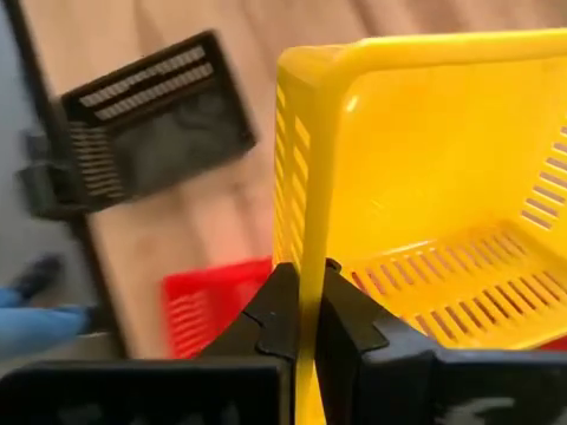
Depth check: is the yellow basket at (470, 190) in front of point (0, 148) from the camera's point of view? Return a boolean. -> true
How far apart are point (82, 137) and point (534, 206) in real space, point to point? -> The distance is about 34.5 centimetres.
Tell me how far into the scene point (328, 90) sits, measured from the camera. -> 6.8 centimetres or so.
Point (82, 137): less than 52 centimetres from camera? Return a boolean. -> true
